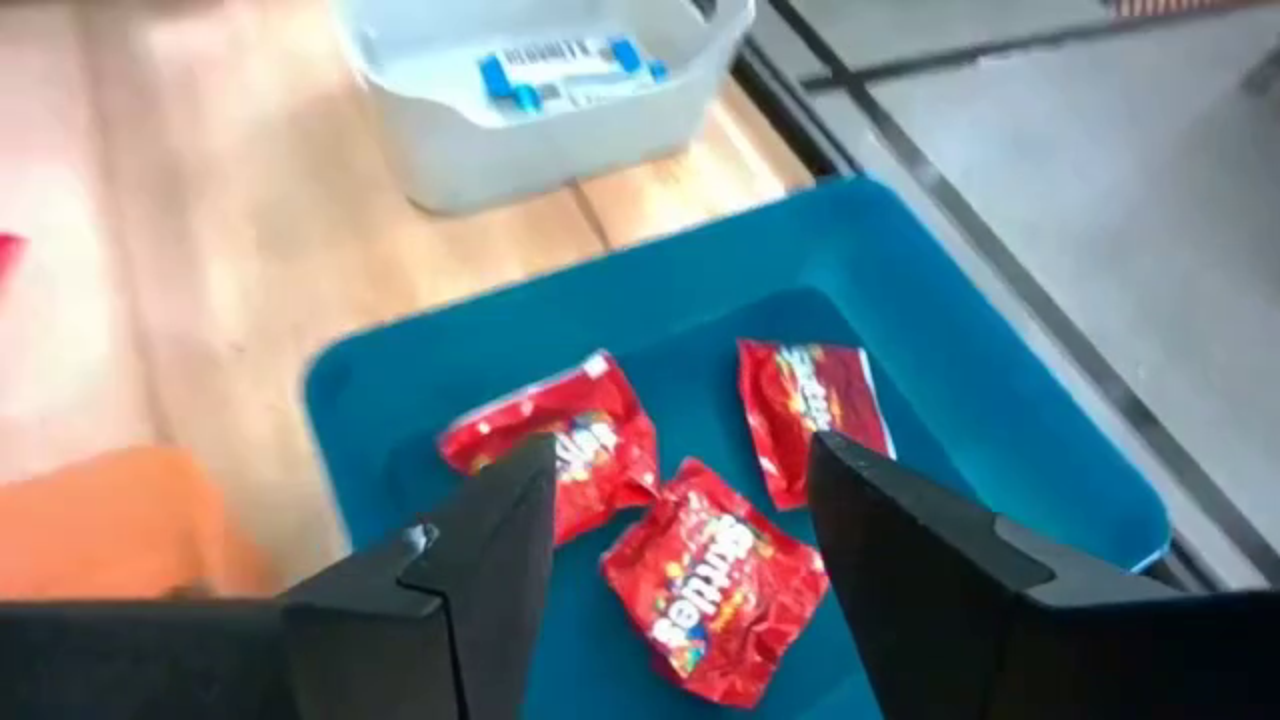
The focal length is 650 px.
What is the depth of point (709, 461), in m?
0.284
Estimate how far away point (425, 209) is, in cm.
33.2
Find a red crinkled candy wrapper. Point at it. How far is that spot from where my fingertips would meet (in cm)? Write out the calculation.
Where the fingertips would meet: pixel (702, 467), depth ≈ 10.9 cm
Red crinkled candy wrapper: pixel (717, 581), depth ≈ 24.4 cm
Ahead = object depth − fingertip depth = 24.4 − 10.9 = 13.5 cm
Right of the fingertips ≈ 1.9 cm
Down from the fingertips ≈ 6.6 cm
Straight-line distance = √(ahead² + right² + down²) = √(13.5² + 1.9² + 6.6²) = 15.1 cm
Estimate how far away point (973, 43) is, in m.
2.006
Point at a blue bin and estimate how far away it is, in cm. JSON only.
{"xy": [821, 269], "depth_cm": 32.9}
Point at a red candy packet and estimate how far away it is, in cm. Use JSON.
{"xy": [807, 389], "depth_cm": 29.3}
